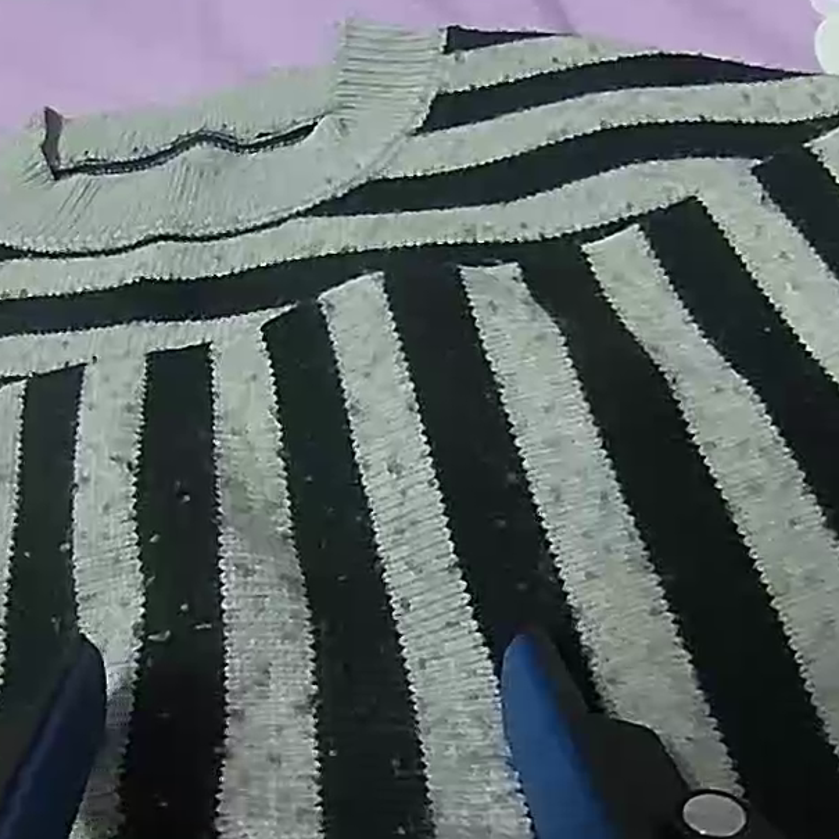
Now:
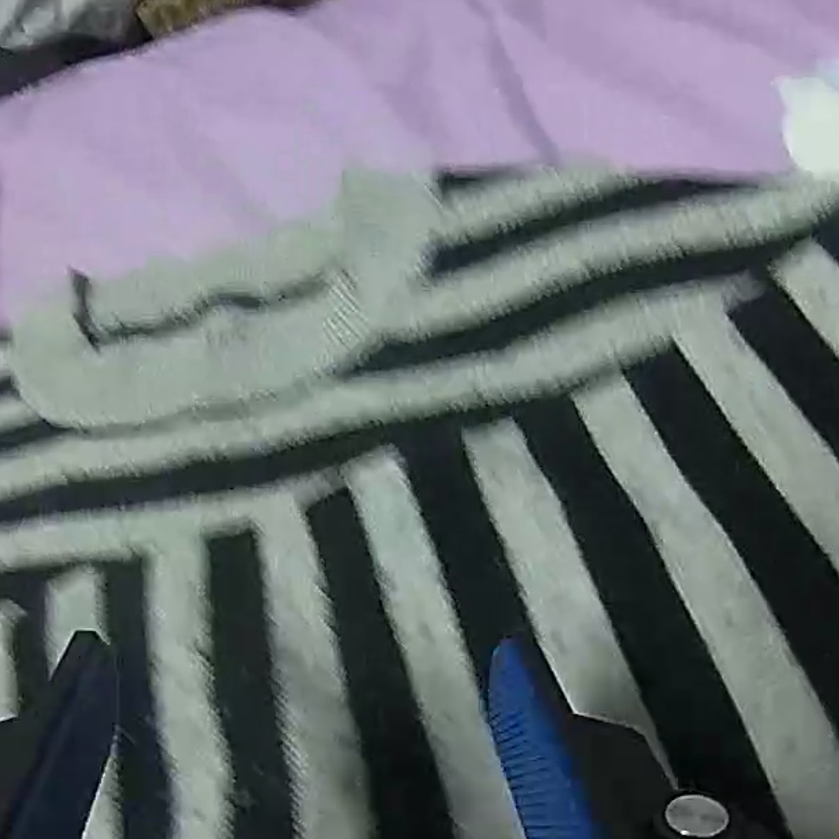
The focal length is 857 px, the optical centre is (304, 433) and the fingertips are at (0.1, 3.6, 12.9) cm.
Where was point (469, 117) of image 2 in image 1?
out of view
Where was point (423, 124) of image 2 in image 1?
out of view
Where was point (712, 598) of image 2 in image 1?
[736, 458]
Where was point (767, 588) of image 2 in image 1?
[800, 453]
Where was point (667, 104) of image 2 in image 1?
[697, 2]
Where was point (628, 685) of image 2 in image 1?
[635, 547]
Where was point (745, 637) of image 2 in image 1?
[774, 503]
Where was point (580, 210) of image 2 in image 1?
[597, 75]
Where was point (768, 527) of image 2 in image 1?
[800, 389]
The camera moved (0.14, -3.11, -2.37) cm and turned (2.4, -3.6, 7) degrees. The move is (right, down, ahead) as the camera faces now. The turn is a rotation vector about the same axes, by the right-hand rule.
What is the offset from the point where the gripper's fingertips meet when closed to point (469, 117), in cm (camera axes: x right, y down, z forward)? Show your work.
Same point in image 1: out of view, so can't triangulate
Depth: about 26.0 cm
Right of the camera: about 5.3 cm
Down from the camera: about -10.2 cm
From the fingertips = (right, down, depth) - fingertips = (5.3, -10.2, 26.0) - (0.1, 3.6, 12.9) = (5.2, -13.8, 13.1) cm
Would the fingertips close on that exact spot? no
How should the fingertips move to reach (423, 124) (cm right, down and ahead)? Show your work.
Same point in image 1: out of view, so can't triangulate
Depth: about 26.7 cm
Right of the camera: about 3.9 cm
Down from the camera: about -10.2 cm
From the fingertips = (right, down, depth) - fingertips = (3.9, -10.2, 26.7) - (0.1, 3.6, 12.9) = (3.8, -13.8, 13.8) cm
Would the fingertips close on that exact spot? no
